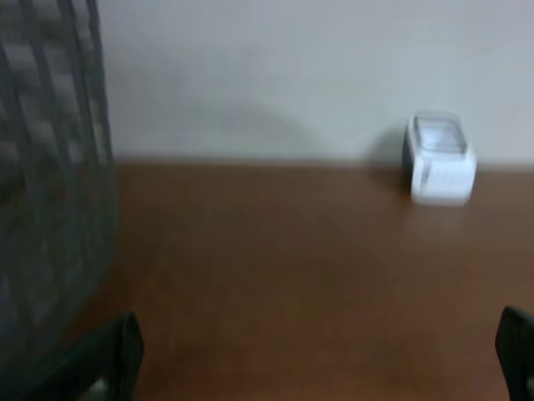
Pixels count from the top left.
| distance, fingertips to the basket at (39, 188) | 0.229 metres. |
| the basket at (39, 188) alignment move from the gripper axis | Left 0.180 metres, then down 0.021 metres. |
